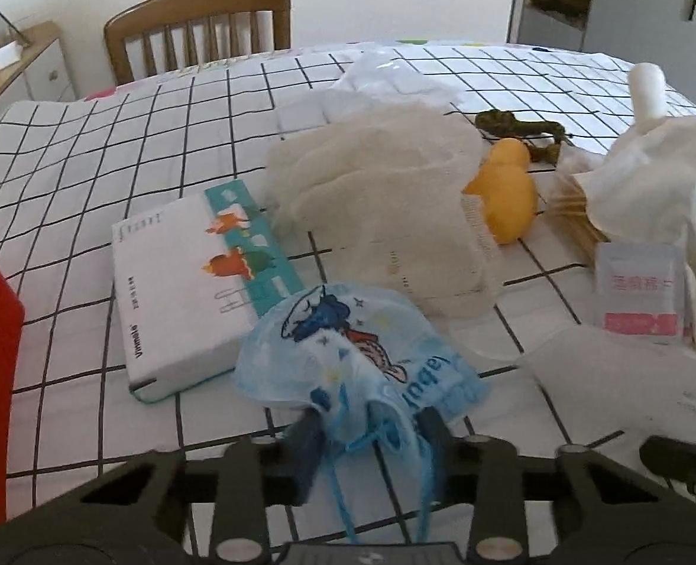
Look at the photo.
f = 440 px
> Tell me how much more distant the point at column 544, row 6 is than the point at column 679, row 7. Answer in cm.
95
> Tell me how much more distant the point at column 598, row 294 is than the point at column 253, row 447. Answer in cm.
10
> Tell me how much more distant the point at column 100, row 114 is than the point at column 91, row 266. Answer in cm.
15
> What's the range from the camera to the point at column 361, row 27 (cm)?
109
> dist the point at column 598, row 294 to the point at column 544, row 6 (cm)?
308
